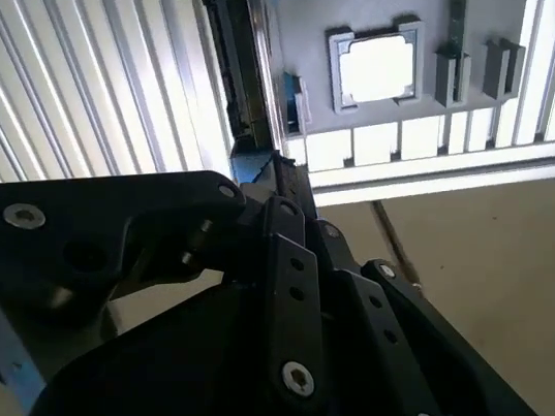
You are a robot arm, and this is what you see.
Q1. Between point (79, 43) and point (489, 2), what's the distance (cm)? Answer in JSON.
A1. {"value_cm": 29.0}

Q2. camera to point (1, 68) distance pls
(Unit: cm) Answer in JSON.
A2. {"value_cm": 29.8}

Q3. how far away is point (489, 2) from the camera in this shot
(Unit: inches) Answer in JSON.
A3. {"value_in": 10.9}

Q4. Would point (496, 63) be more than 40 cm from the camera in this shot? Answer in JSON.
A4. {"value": false}

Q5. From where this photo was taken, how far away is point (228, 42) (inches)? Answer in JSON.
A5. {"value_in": 5.9}

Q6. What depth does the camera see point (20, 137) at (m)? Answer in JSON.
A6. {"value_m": 0.329}

